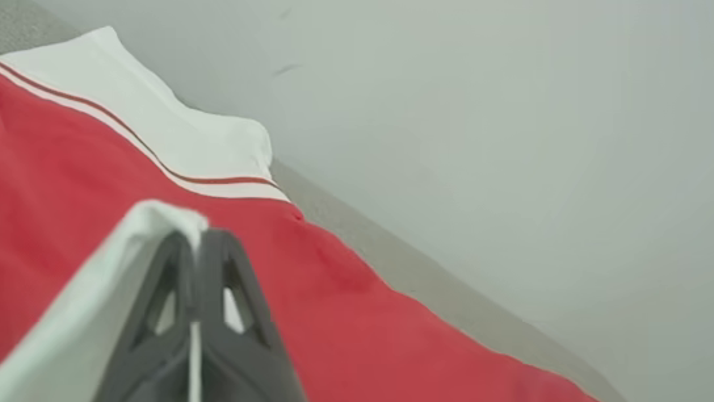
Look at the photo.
From point (407,158), how far is point (11,128)? (in centimeters) Format: JSON Answer: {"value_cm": 42.6}
Pick the nearer of point (439,66) and point (667,342). Format: JSON Answer: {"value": "point (439,66)"}
Point (609,121) or point (11,128): which one is farther away from the camera? Format: JSON Answer: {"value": "point (609,121)"}
How far apart are point (609,121) and point (633,212) in real space, point to point? (in centimeters) Format: JSON Answer: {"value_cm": 12.2}
Any idea how far point (631,296) is from point (439,66)? (in centimeters) Format: JSON Answer: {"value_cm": 39.1}
What is the distance between the camera and point (633,212)? (in centimeters) Format: JSON Answer: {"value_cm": 70.6}
From this vantage point, how far off is point (407,158)? (in centimeters) Format: JSON Answer: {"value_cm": 60.8}
Tell me the distance from the viewpoint to point (631,296). (in centimeters) Format: JSON Answer: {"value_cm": 78.8}
